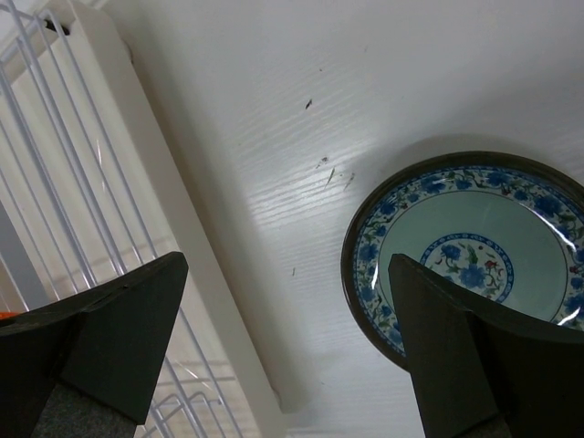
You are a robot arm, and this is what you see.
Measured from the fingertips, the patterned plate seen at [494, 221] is 13.1 centimetres away.
